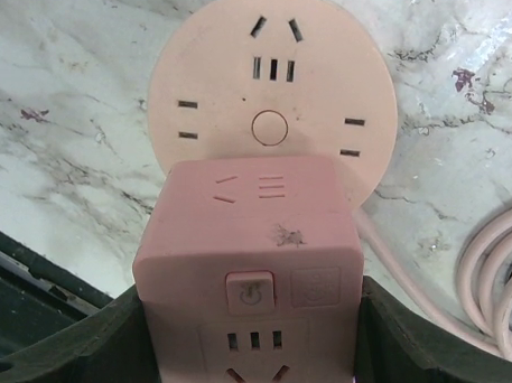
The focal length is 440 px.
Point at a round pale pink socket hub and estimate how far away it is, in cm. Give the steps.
Location: (271, 73)
Edge pixels: (155, 67), (396, 113)
Apparent size = sqrt((396 - 155)^2 + (113 - 67)^2) = 245 px
Real size ≈ 9.4 cm
Distance from the camera = focal length * real size / apparent size = 440 * 9.4 / 245 = 16.9 cm
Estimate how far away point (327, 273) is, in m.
0.115
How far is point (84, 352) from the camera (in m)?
0.084
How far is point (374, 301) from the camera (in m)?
0.117
